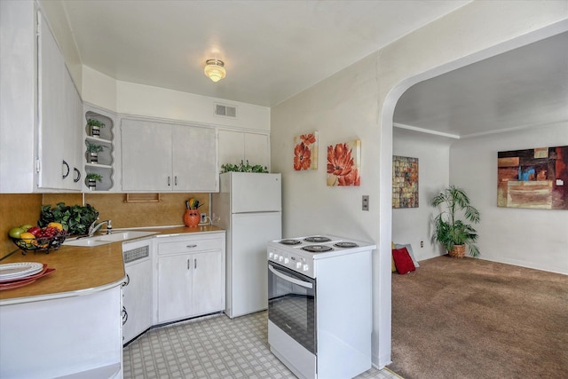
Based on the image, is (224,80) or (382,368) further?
(224,80)

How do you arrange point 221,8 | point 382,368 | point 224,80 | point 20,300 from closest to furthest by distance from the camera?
point 20,300 < point 221,8 < point 382,368 < point 224,80

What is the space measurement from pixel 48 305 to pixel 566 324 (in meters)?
4.47

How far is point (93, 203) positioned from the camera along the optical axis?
122 inches

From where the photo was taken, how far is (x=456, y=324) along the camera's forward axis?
2.97 meters

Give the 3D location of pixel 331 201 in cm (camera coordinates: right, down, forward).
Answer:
(48, 12, 284)

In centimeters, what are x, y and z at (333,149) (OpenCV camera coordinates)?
(49, -39, 277)

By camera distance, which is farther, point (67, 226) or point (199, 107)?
point (199, 107)

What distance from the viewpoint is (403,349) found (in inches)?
99.0

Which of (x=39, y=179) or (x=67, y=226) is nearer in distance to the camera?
(x=39, y=179)

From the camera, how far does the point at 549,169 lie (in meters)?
4.79

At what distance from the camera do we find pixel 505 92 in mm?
3252

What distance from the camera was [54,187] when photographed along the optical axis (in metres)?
1.64

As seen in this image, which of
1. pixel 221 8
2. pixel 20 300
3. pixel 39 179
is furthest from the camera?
pixel 221 8

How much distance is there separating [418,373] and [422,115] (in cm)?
344

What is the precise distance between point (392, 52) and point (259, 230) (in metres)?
2.24

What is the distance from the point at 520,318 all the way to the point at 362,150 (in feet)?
8.85

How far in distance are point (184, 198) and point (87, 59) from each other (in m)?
1.77

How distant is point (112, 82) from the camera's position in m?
2.98

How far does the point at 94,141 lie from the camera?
9.45 ft

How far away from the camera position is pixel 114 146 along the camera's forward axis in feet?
9.91

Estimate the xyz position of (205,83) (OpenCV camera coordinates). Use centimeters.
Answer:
(-87, -117, 312)

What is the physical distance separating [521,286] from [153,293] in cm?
500
